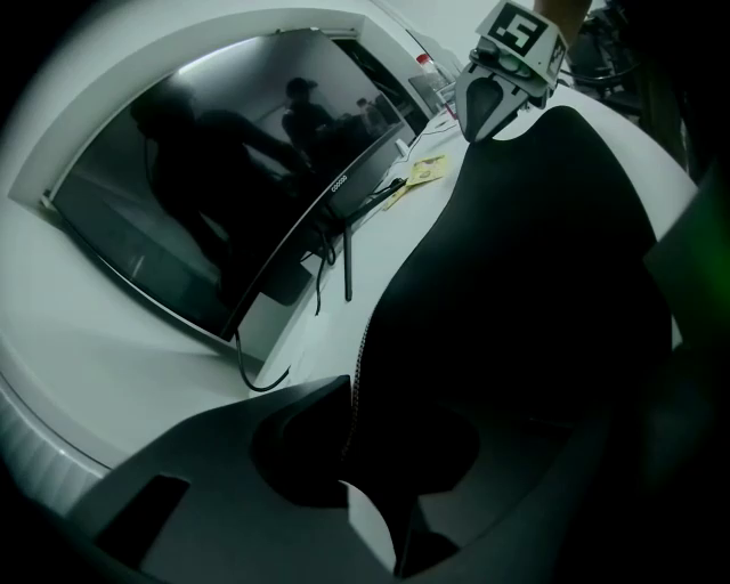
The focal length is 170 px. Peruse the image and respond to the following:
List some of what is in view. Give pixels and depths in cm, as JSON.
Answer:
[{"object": "monitor", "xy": [218, 195], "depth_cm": 16.7}]

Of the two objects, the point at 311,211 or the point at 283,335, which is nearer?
the point at 311,211

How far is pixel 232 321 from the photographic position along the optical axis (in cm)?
20.3

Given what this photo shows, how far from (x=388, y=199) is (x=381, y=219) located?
0.07 meters

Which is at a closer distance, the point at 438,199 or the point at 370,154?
the point at 438,199

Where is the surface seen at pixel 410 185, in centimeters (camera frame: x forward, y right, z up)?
(30.3, 9.5, 21.4)

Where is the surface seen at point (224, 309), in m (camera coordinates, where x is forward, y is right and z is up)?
(0.195, -0.186, -0.023)

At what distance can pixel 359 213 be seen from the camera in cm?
37.2

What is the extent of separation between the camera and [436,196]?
238 mm

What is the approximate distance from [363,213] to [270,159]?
8.75 inches

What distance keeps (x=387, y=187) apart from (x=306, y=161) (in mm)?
220

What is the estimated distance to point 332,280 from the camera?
0.32 metres

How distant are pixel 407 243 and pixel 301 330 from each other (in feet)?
0.76

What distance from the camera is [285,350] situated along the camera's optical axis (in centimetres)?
30.4

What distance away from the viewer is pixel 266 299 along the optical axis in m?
0.36

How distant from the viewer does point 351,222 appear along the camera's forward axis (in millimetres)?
384

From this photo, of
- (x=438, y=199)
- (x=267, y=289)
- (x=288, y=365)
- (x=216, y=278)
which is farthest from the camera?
(x=267, y=289)

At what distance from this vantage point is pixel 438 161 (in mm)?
277
